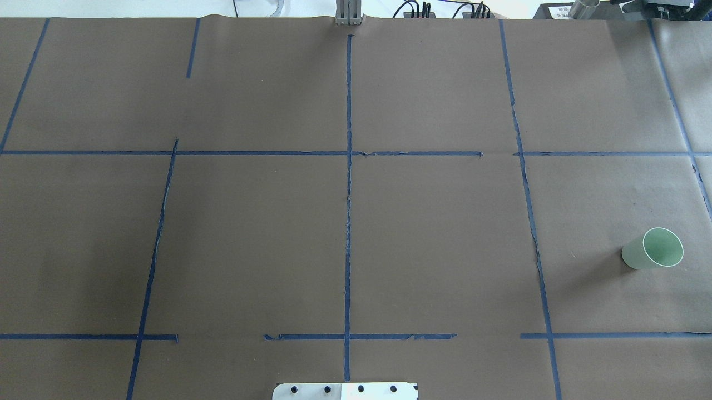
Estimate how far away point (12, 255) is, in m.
0.801
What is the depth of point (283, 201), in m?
0.858
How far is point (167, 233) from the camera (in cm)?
82.4
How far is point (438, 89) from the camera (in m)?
0.966
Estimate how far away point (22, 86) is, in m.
0.949
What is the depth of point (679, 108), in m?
0.943
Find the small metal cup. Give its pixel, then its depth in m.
(581, 10), 1.074 m
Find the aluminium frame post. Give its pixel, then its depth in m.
(347, 12), 0.990 m
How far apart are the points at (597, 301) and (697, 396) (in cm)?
23.4
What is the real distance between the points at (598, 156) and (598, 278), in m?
0.287
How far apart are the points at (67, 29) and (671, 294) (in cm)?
157.0
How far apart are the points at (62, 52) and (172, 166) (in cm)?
46.3
